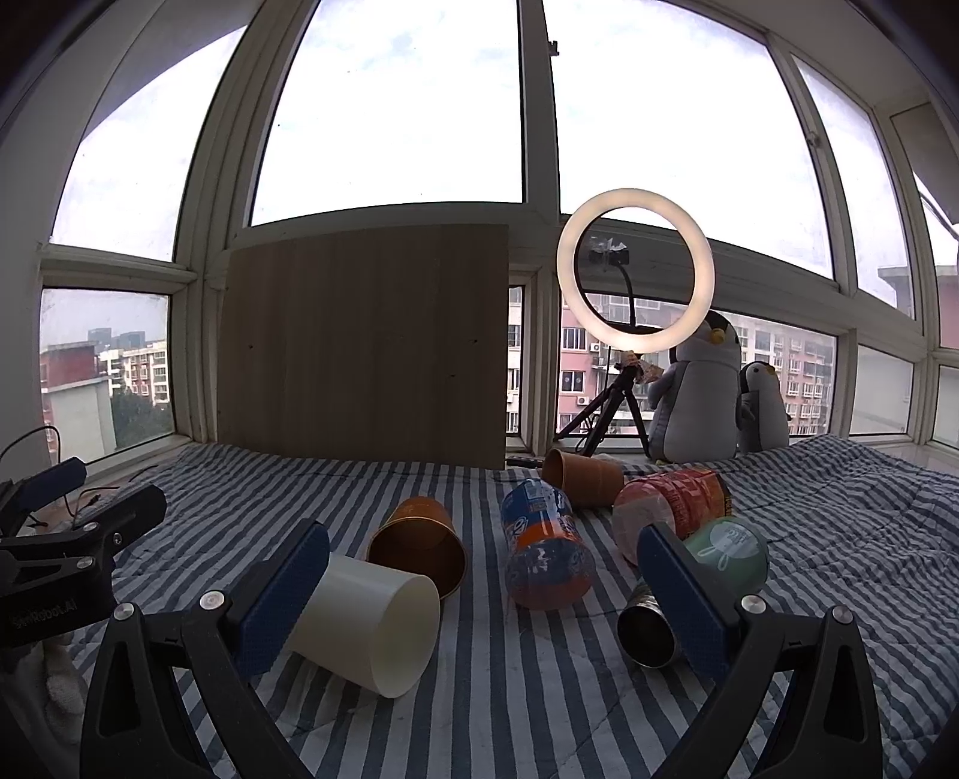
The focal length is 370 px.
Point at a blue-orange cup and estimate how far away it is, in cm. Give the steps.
Position in the image: (542, 553)
Edge pixels: (507, 547), (582, 541)
Span in pixels = sqrt((582 - 507)^2 + (547 - 541)^2) = 75 px
Physical span ≈ 5.1 cm
Distance from the camera = focal length * physical span / span in pixels = 370 * 5.1 / 75 = 25.2 cm
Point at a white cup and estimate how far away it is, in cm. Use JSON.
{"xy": [365, 624], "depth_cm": 14.4}
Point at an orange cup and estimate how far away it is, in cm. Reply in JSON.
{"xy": [419, 542], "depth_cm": 27.1}
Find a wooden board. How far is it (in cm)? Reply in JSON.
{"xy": [362, 347], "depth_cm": 56.4}
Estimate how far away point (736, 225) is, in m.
0.60
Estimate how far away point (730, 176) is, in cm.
57.7
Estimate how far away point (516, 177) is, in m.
0.59
